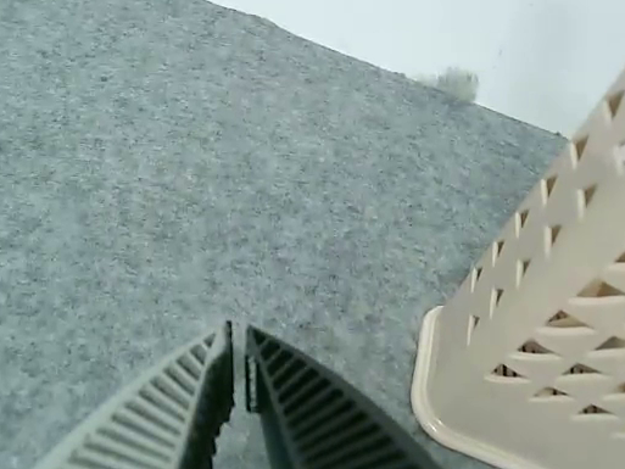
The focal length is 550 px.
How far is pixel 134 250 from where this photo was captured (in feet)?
0.805

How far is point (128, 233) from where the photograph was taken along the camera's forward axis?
0.250 metres

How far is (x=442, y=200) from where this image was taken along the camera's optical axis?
12.99 inches

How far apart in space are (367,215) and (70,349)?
0.165m

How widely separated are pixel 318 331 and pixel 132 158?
0.132 m

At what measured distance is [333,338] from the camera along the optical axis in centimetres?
24.4

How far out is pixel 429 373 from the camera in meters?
0.237

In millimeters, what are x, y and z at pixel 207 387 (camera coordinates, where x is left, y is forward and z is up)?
(20, 102, -29)

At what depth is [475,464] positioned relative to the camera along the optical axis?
0.733ft

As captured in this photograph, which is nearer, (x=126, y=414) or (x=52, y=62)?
(x=126, y=414)

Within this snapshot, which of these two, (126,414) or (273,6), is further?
(273,6)

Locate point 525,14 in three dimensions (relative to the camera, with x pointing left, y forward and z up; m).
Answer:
(-0.137, 0.365, 0.142)

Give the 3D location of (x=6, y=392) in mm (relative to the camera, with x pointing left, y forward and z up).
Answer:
(108, 190, -56)

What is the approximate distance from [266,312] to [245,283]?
0.018 meters

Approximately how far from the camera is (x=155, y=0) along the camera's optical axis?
385mm

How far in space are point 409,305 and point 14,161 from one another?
20.2 cm

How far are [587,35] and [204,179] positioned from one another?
0.875ft

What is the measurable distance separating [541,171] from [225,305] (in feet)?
0.817

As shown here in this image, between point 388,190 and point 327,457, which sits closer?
point 327,457

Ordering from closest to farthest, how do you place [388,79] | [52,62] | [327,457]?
[327,457], [52,62], [388,79]

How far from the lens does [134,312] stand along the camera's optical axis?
0.225 meters

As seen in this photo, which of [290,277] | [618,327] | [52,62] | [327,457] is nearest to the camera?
[327,457]

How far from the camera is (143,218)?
25.9 cm
